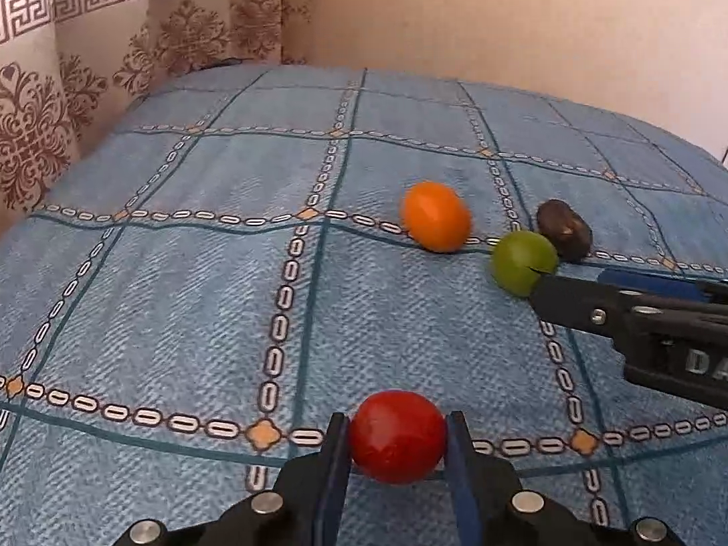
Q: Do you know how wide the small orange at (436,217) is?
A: 3.3 cm
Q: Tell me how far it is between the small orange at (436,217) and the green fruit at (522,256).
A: 4.8 cm
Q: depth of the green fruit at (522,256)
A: 19.4 cm
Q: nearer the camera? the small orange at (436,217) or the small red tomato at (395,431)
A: the small red tomato
